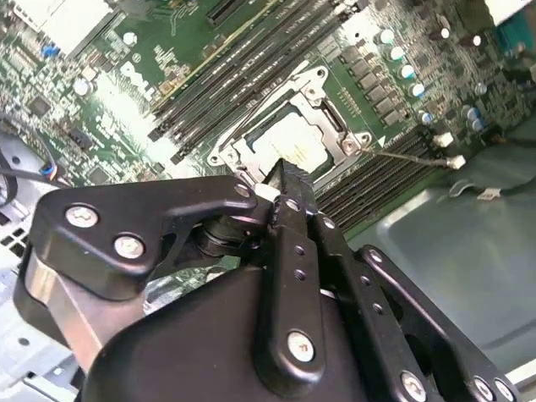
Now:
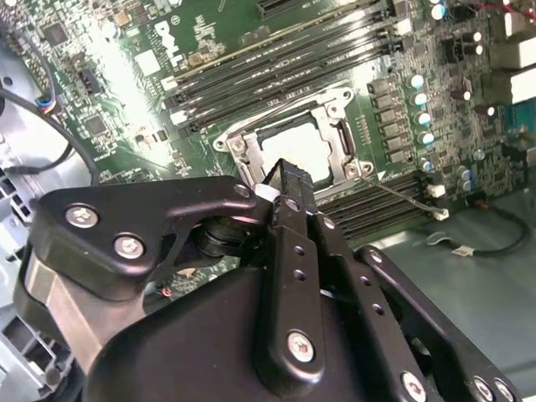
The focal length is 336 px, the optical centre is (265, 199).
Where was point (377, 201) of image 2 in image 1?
[386, 168]
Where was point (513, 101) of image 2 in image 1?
[495, 23]
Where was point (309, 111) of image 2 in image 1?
[288, 101]
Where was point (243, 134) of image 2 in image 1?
[232, 142]
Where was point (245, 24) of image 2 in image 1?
[201, 39]
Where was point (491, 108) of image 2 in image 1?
[476, 37]
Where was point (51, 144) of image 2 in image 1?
hidden
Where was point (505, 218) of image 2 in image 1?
[528, 147]
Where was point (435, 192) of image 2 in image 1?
[443, 142]
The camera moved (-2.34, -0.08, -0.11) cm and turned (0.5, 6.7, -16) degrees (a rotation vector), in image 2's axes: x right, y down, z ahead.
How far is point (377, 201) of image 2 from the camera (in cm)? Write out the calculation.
Match in image 1: (386, 168)
Lens distortion: small
With the camera's turn undone = (386, 168) rotated by (-0.5, -6.7, 16) degrees = (347, 200)
Shift in x = 347 − 377 = -30 px
Pixels from centre = 347 − 265 = 82 px
Depth = (focal length × move right − pixels from centre × move ahead) / shift = (336 × (-2.34) − 82 × (-0.11)) / (-30) = (-786.24 − (-9.02)) / (-30) = -777.22 / (-30) = 25.9 cm
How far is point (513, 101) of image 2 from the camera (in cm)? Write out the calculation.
Match in image 1: (495, 23)
Lens distortion: small
With the camera's turn undone = (495, 23) rotated by (-0.5, -6.7, 16) degrees = (476, 99)
Shift in x = 476 − 513 = -37 px
Pixels from centre = 476 − 265 = 211 px
Depth = (focal length × move right − pixels from centre × move ahead) / shift = (336 × (-2.34) − 211 × (-0.11)) / (-37) = (-786.24 − (-23.21)) / (-37) = -763.03 / (-37) = 20.6 cm
